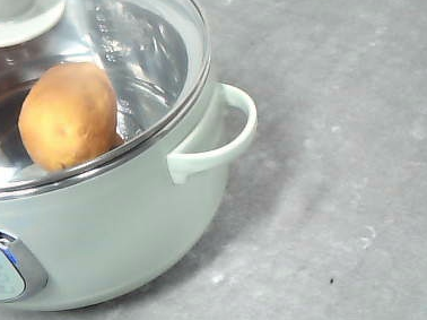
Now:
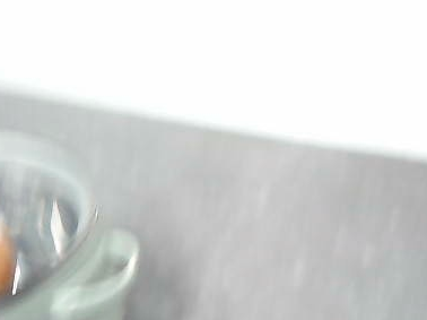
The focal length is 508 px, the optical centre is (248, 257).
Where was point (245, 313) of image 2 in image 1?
[355, 177]
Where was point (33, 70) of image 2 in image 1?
out of view
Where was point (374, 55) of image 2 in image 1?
out of view
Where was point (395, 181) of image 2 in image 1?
out of view
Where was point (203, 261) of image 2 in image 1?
[309, 113]
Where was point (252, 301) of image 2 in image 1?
[363, 163]
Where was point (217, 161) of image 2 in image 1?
out of view
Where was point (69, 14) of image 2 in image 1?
out of view
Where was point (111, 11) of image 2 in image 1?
out of view
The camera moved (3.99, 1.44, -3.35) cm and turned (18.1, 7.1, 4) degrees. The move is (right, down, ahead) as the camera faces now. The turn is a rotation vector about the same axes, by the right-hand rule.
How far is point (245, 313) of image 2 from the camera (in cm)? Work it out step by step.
Same point in image 1: (355, 177)
Lens distortion: small
With the camera's turn undone = (355, 177) rotated by (-18.1, -7.1, -4) degrees = (290, 334)
Shift in x = 290 - 245 = 45 px
Pixels from centre = 290 - 248 = 42 px
Depth = (focal length · move right - pixels from centre · move ahead) / shift = (508 · 3.99 - 42 · (-3.35)) / 45 = (2026.92 - (-140.7)) / 45 = 2167.62 / 45 = 48.2 cm
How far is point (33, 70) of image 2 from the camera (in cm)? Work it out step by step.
Same point in image 1: out of view, so can't triangulate
Depth by eye ≈ 93.2 cm
